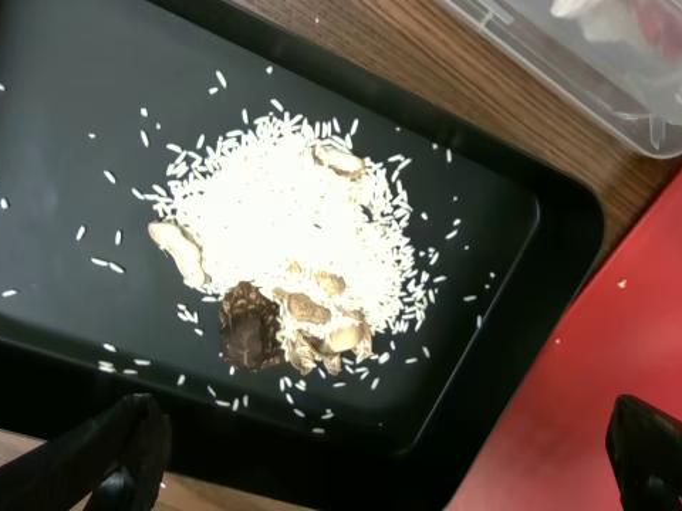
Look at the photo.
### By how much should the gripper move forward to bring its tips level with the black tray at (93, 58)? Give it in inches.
5.0 inches

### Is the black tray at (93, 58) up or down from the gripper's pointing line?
up

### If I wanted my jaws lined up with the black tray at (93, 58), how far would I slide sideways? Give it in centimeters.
11.8 centimeters to the left

